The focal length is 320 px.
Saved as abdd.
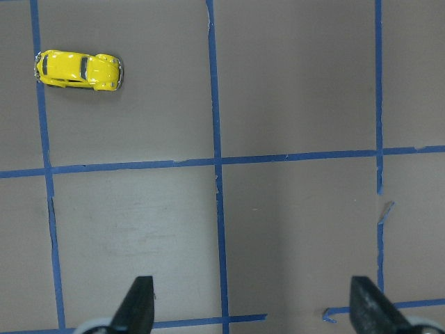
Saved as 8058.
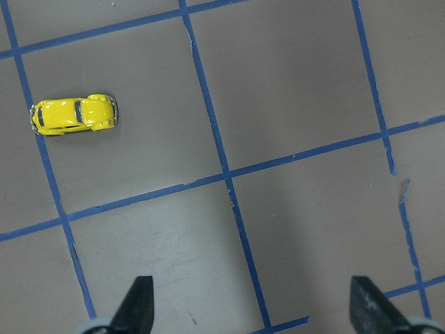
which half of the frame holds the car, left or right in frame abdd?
Left.
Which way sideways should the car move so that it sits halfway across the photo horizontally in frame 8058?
Right.
